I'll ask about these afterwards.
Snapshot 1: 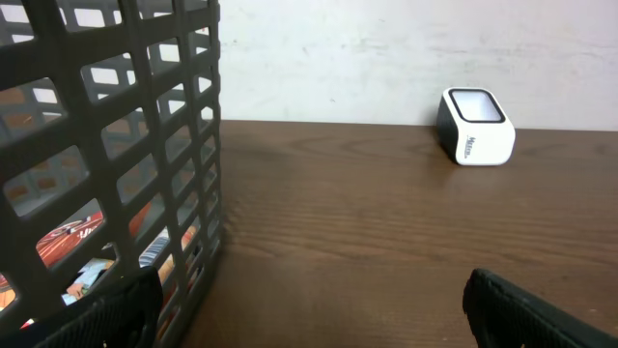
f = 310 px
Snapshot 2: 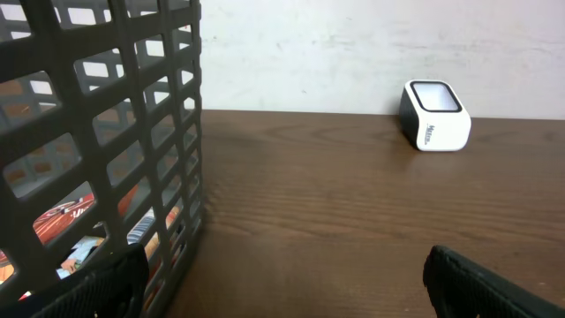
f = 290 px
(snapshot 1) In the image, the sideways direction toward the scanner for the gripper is right.
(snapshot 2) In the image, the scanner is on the right.
